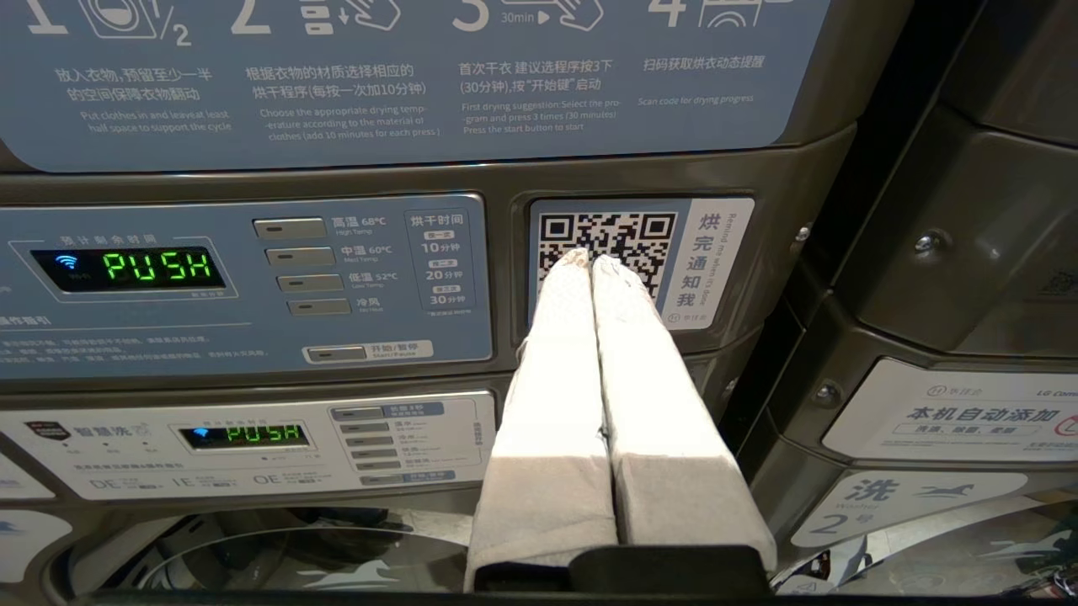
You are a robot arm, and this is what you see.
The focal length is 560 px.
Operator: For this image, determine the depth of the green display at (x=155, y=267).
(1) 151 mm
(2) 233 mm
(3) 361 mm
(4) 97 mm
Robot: (2)
